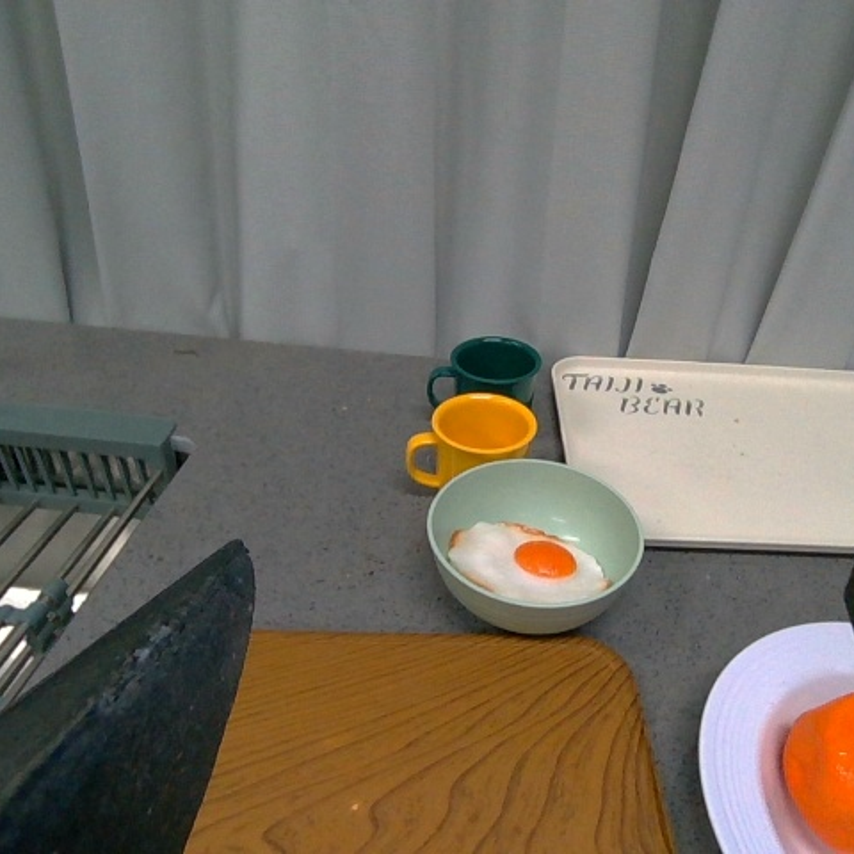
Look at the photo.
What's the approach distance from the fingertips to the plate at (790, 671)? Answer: About 198 mm.
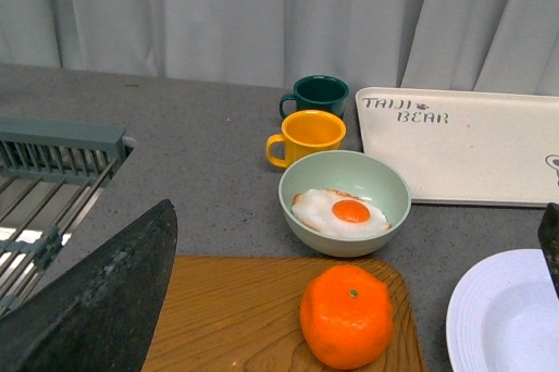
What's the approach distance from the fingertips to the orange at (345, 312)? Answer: About 129 mm.
